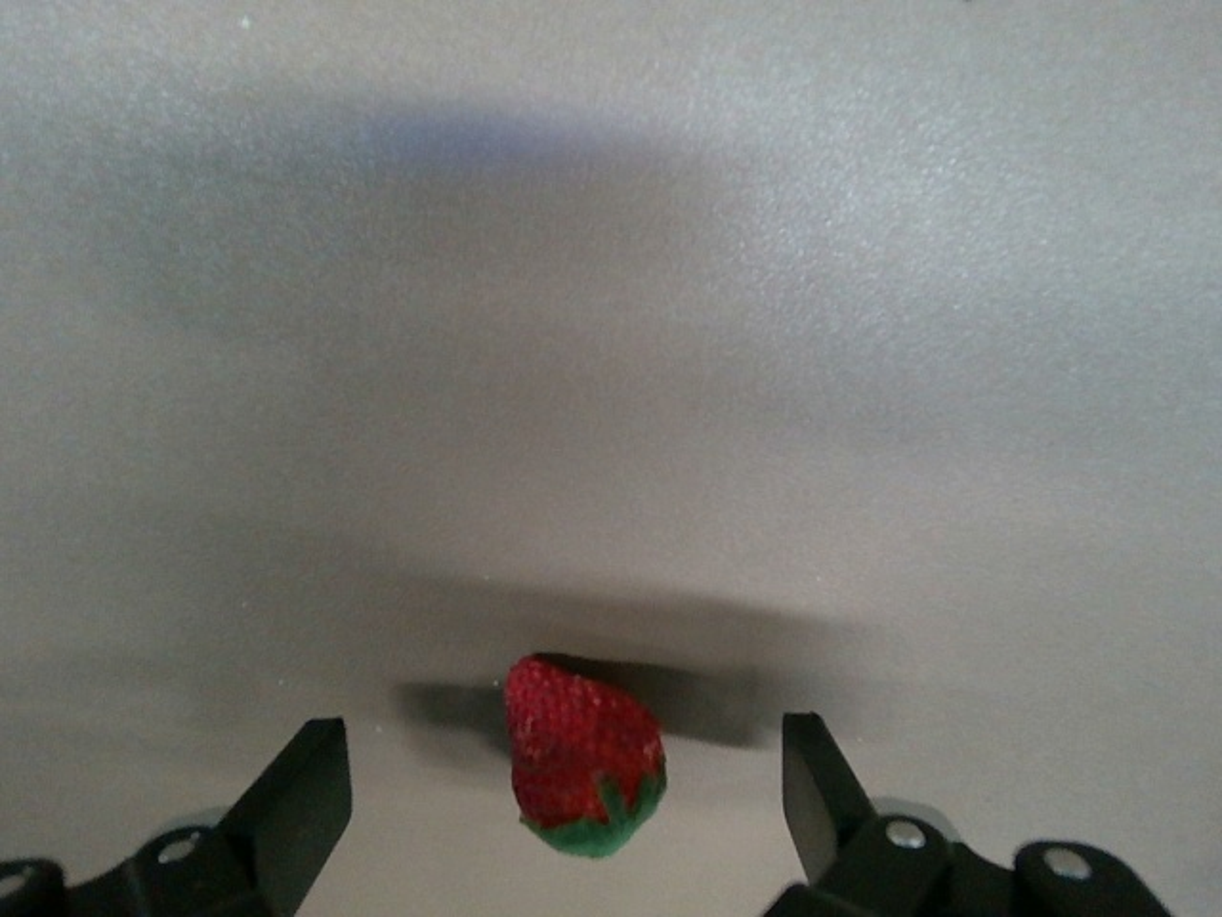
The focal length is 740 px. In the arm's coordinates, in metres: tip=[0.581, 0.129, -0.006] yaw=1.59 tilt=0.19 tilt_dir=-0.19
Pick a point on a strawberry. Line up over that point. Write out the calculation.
Strawberry: pixel (583, 736)
Spot straight below the gripper: (566, 730)
Offset right in the image ≈ 0.006 m
Offset up in the image ≈ 0.019 m
Image right, in the arm's axes = (cos(yaw), sin(yaw)) = (cos(1.59), sin(1.59)) = (-0.019, 1.000)
Image up, in the arm's axes = (-sin(yaw), cos(yaw)) = (-1.000, -0.019)
Move = offset right · image right + offset up · image up = 0.006 · (-0.019, 1.000) + 0.019 · (-1.000, -0.019) = (-0.019, 0.006) m
Target = tip + move = (0.581, 0.129) + (-0.019, 0.006) = (0.562, 0.135) m
Length of the move = √((-0.019)² + 0.006²) = 0.01992 m
Lined up before the move (within 0.02 m)? 0.01992 < 0.02, so yes
